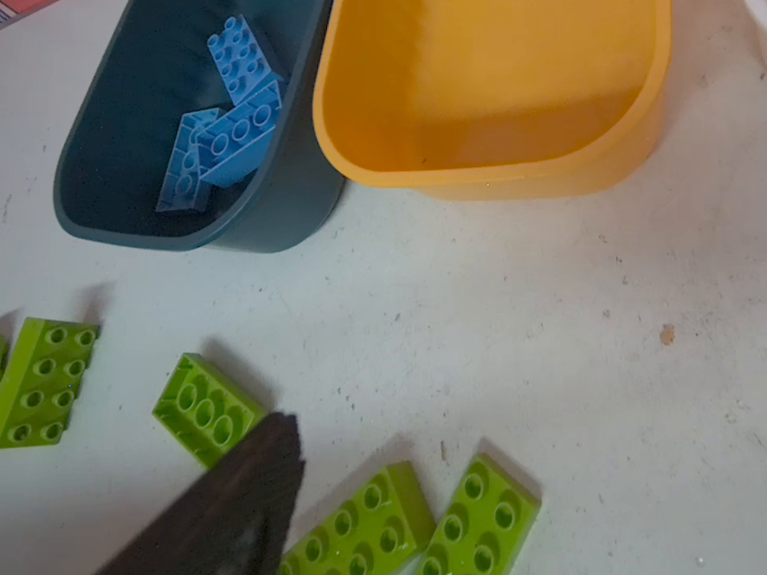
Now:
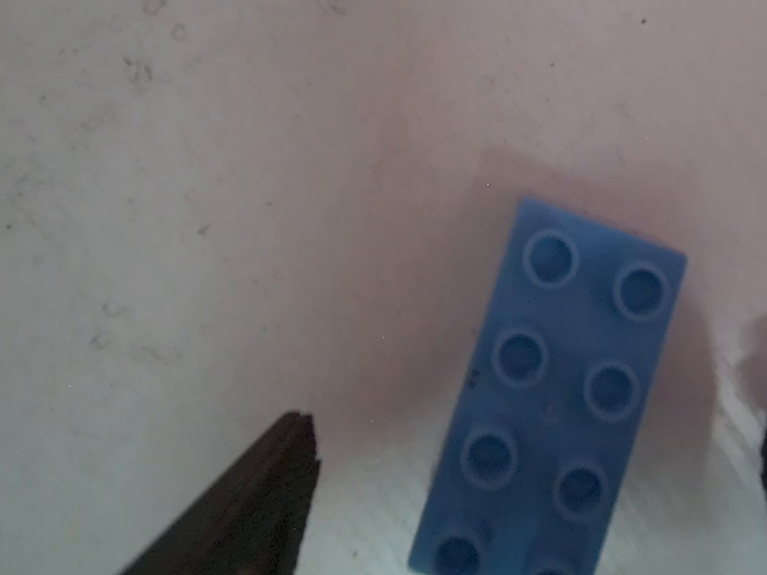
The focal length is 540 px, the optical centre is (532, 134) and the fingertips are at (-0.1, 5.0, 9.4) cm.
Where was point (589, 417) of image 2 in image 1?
out of view
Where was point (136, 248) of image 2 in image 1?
[763, 377]
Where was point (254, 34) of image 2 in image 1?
out of view
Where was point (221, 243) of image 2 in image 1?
out of view
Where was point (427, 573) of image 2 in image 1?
out of view
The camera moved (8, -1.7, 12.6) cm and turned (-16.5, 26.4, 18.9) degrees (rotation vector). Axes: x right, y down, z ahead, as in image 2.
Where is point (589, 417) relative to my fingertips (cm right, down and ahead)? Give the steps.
Match in image 1: out of view, so can't triangulate
Depth by eye ≈ 9.5 cm
Right of the camera ≈ 1.0 cm
Down from the camera ≈ 4.7 cm
From the fingertips = (right, down, depth) − fingertips = (1.0, 4.7, 9.5) − (-0.1, 5.0, 9.4) = (1.1, -0.3, 0.1) cm
Is that point where the fingertips would close? yes
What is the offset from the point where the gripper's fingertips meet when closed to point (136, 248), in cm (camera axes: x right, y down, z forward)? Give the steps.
Match in image 1: (763, 377)
Lens distortion: small
Corrected for the turn = (763, 377) rotated by (16.5, -26.4, -18.9) degrees = (530, 159)
Shift in x = 530 − 136 = 394 px
Pixels from centre = 530 − 532 = -2 px
Depth = (focal length × move right − pixels from centre × move ahead) / shift = (540 × 8 − (-2) × 12.6) / 394 = (4320 − (-25.2)) / 394 = 4345.2 / 394 = 11.0 cm
Right of the camera = (x − centre x) × depth / focal length = (136 − 532) × 11.0 / 540 = -8.1 cm
Down from the camera = (y − centre y) × depth / focal length = (248 − 134) × 11.0 / 540 = 2.3 cm
From the fingertips = (right, down, depth) − fingertips = (-8.1, 2.3, 11.0) − (-0.1, 5.0, 9.4) = (-8.0, -2.7, 1.6) cm
Is that point where the fingertips would close? no
